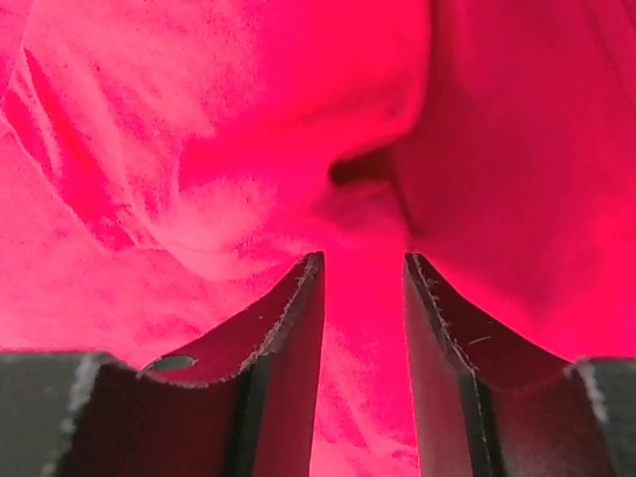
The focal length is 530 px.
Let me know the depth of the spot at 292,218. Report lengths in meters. Approx. 0.140 m.
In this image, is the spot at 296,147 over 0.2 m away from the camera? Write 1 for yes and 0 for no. 0
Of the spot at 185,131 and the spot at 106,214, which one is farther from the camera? The spot at 106,214.
